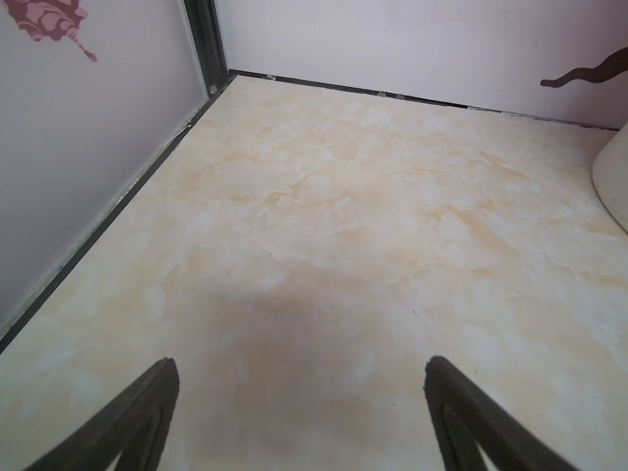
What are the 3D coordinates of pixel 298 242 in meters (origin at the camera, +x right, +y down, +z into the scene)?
(-0.014, 0.005, 0.222)

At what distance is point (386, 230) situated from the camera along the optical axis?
23.5 cm

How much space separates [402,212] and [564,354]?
0.14 metres

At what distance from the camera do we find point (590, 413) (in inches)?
6.63

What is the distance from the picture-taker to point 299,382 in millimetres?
166

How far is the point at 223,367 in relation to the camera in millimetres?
167

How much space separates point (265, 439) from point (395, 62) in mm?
422

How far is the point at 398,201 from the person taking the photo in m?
0.25

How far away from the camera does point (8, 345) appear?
16.3cm

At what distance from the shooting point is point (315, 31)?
0.36 meters

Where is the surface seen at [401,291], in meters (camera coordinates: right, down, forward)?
(0.065, 0.038, 0.204)

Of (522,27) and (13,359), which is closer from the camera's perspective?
(13,359)

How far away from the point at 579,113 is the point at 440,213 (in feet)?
0.96

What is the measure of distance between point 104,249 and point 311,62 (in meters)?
0.35

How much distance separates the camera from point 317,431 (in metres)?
0.15

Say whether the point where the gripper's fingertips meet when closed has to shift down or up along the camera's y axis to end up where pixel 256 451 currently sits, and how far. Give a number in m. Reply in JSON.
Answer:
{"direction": "down", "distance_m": 0.062}

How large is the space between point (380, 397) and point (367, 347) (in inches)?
1.05

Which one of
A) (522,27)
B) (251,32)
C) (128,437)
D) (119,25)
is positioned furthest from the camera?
(251,32)

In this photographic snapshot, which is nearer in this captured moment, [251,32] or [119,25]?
[119,25]

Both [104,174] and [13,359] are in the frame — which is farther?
[104,174]

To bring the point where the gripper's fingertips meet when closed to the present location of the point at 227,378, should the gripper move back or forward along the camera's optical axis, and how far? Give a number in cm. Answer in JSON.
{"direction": "forward", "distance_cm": 6.8}

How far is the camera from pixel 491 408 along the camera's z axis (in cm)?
7.4

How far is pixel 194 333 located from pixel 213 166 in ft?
0.53

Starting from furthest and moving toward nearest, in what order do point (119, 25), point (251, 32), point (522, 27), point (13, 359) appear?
1. point (251, 32)
2. point (522, 27)
3. point (119, 25)
4. point (13, 359)

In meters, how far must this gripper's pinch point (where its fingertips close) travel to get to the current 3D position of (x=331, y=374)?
0.08

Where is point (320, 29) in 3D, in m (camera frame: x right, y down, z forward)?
(0.008, -0.267, 0.355)

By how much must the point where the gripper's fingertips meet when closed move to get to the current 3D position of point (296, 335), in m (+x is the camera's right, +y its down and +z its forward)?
(-0.006, 0.016, 0.085)
